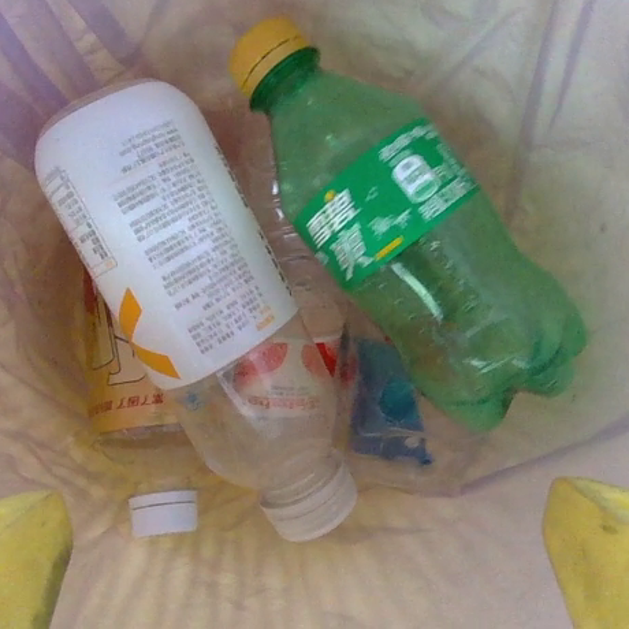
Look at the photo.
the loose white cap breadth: 1.8 centimeters
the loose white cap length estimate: 3.0 centimeters
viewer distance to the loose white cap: 23.4 centimeters
